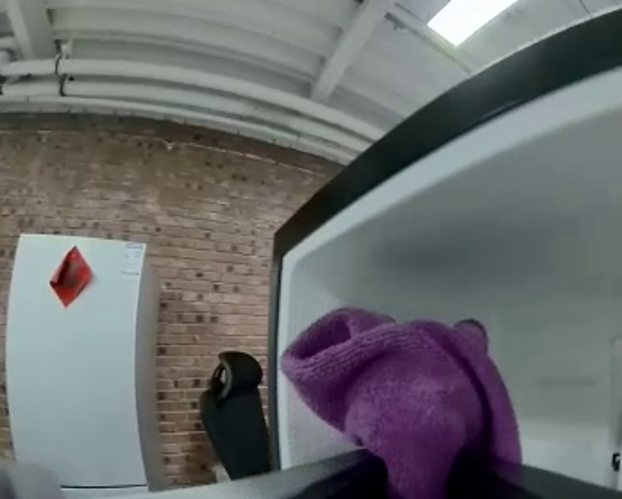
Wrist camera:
Which is closest to the camera between point (597, 415) and point (265, 202)?
Answer: point (597, 415)
Which is closest to the camera between point (231, 392) and point (227, 326)?
Answer: point (231, 392)
Which is closest to the camera between point (347, 369) and point (320, 106)?
Answer: point (347, 369)
what depth is point (268, 233) at
Report lengths in centimetres. A rough figure will do. Don't use digits.
Answer: one hundred seventy-seven centimetres
How far would I have to move to get from point (231, 392) to point (347, 369) in a straight line? Report lengths in centimetres. A rough figure will do. Don't use digits.
Answer: one hundred five centimetres
